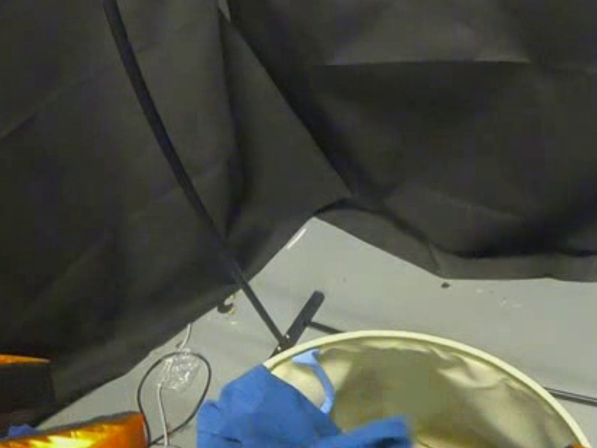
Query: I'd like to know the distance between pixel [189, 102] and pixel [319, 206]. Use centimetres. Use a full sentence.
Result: Taking depth into account, pixel [189, 102] and pixel [319, 206] are 43.5cm apart.
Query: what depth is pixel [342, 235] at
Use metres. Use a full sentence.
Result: Pixel [342, 235] sits 1.210m from the camera.
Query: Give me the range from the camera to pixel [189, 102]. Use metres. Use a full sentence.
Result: The z-distance from the camera to pixel [189, 102] is 1.015m.
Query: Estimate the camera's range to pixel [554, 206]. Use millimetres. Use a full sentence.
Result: Pixel [554, 206] has a depth from the camera of 851mm.
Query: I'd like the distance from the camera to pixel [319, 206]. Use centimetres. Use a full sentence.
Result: The camera sees pixel [319, 206] at a depth of 116.0cm.
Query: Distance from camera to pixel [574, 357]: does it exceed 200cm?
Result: nope
